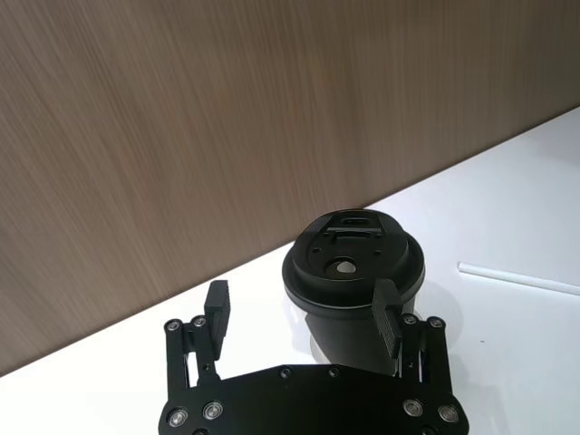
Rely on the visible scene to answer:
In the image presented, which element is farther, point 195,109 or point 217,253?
point 217,253

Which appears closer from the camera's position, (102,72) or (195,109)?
(102,72)

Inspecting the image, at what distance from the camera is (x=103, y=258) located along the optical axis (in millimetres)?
343

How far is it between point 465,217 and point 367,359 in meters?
0.250

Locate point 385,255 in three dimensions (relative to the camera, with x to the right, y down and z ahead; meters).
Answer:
(0.055, 0.020, 0.203)

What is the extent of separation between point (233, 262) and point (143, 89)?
202 mm

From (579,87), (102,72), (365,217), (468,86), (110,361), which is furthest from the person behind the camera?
(579,87)

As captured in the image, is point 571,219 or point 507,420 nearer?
point 507,420

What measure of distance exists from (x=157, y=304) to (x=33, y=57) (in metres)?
0.250

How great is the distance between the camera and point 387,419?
0.107m

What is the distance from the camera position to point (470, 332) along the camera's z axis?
0.269 metres

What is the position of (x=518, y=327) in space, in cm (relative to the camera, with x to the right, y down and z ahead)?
(17.3, 8.1, 26.5)

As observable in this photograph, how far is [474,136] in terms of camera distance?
0.514 meters

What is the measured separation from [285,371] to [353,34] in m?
0.356

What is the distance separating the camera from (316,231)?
0.233 meters

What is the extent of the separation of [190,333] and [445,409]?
102mm

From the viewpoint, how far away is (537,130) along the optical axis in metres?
0.567

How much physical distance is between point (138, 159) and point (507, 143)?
1.722 feet

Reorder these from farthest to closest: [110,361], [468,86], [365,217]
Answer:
[468,86] > [110,361] > [365,217]

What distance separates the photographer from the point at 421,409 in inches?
4.33

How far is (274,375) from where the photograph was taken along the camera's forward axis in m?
0.123

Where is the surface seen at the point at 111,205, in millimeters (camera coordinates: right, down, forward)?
(-164, -13, 328)

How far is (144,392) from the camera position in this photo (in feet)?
0.951
